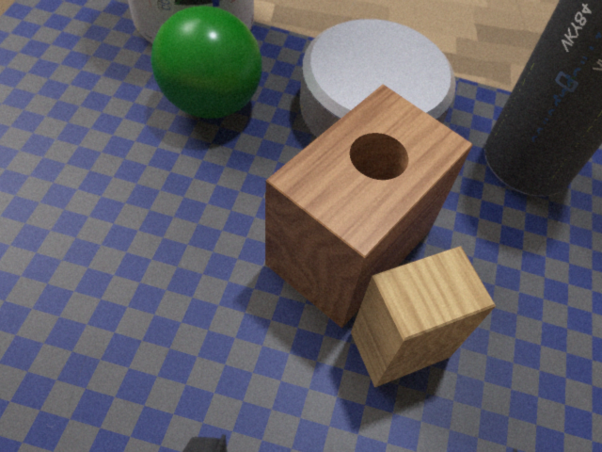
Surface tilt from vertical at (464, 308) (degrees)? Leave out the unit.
90
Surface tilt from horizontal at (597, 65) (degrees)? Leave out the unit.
90
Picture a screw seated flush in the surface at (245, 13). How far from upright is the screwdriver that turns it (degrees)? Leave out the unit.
90
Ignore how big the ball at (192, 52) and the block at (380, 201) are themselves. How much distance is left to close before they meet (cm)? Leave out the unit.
6.6
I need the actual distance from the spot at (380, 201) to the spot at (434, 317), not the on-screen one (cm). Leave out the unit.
4.8
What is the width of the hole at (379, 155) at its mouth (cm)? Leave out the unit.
2.4
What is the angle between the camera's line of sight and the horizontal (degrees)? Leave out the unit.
58
